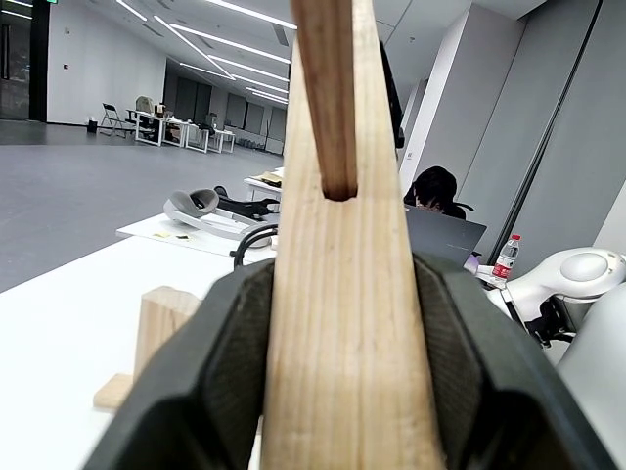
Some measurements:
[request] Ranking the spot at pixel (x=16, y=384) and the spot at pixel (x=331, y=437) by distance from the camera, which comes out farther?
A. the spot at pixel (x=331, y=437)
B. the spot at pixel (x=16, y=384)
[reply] B
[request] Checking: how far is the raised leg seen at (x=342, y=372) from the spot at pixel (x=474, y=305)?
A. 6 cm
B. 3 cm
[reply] B
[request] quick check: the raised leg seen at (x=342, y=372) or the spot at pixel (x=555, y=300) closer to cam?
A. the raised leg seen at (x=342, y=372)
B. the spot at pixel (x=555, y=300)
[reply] A
